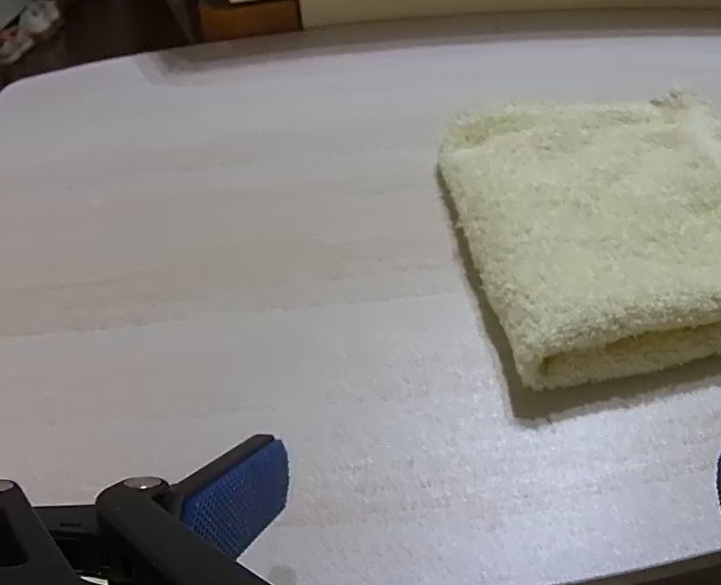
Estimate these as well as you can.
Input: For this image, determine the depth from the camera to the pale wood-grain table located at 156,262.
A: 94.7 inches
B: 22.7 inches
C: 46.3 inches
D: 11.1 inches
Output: D
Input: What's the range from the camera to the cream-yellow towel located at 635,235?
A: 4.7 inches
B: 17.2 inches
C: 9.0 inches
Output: C
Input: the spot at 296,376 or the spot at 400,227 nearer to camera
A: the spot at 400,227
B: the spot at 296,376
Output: B
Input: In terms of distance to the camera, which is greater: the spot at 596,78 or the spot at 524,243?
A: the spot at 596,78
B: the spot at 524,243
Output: A
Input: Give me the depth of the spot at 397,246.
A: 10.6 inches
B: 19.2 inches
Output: A
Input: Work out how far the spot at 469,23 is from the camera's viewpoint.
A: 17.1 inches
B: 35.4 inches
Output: A
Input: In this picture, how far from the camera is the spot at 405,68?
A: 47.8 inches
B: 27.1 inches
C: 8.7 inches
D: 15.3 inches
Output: D
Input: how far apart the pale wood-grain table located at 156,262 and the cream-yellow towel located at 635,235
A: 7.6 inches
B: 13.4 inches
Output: A
